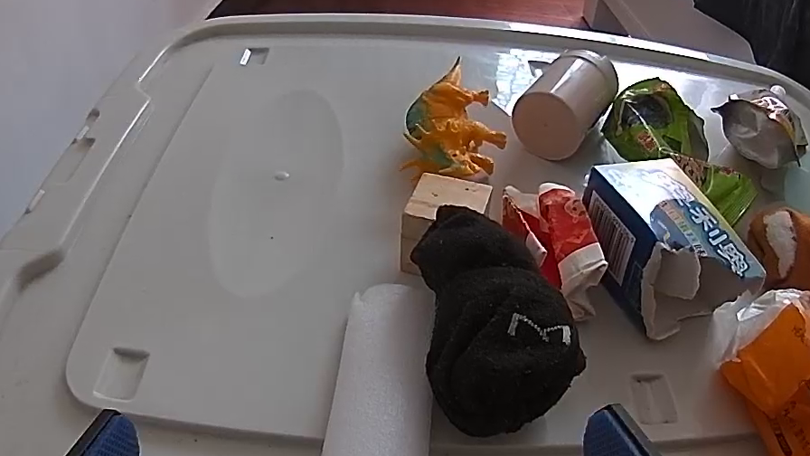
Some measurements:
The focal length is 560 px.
### A hand sweeping in sideways from the right side of the frame would come level with which one first, the red wrapper or the white foam roll?
the red wrapper

### If this photo were rotated 360 degrees, which side would the red wrapper be on, right or left?
right

### After a vertical flip (top swapped with bottom), which half of the image would the grey plastic lid be in, left or right?
left

### Suppose the grey plastic lid and the yellow toy dinosaur swapped spots. In the image, which side of the grey plastic lid would the yellow toy dinosaur then be on: right or left?
left

